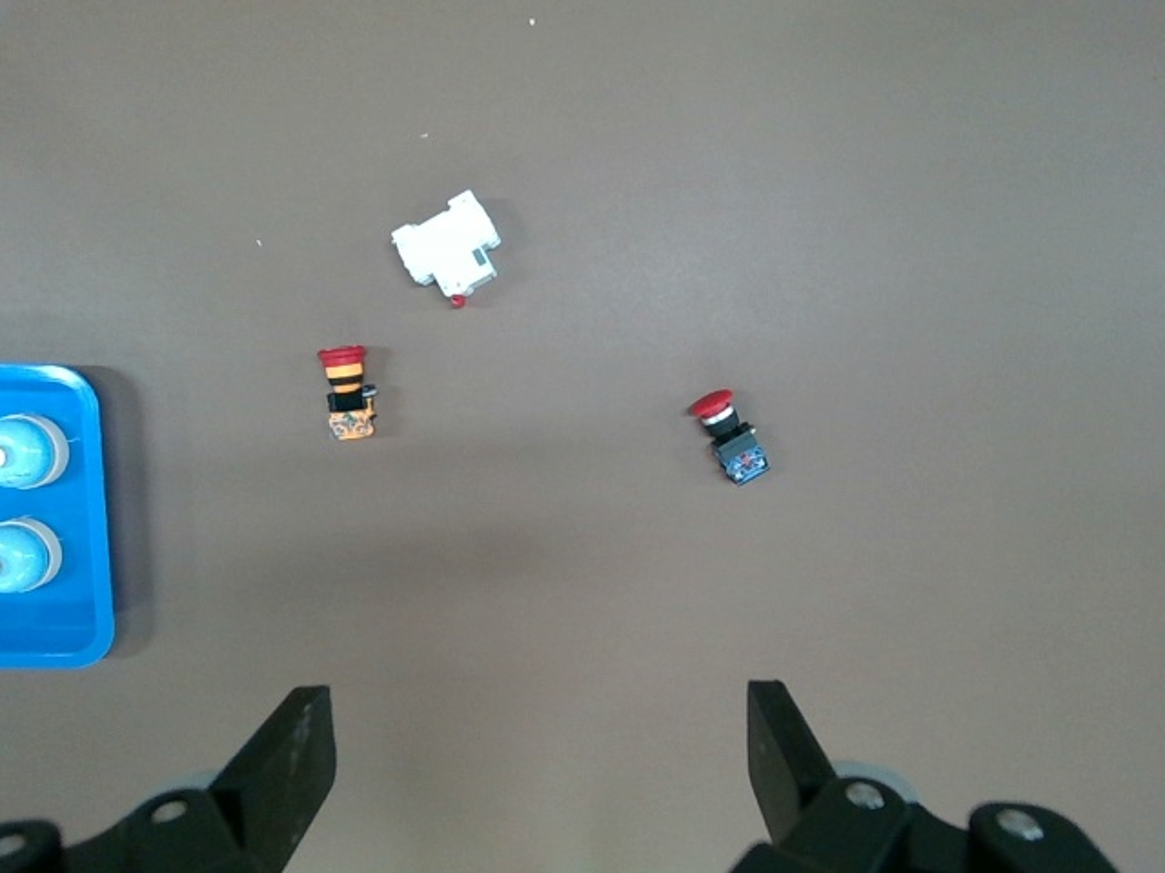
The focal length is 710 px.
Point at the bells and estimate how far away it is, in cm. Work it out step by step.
Pixel: (30, 451)
Edge pixels: (35, 415), (35, 486)
Span in pixels = 486 − 415 = 71 px
Real span ≈ 6.0 cm
Distance = focal length × real span / span in pixels = 710 × 6.0 / 71 = 60.0 cm
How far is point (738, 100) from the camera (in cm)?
58.8
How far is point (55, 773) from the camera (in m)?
0.65
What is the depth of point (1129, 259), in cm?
61.1
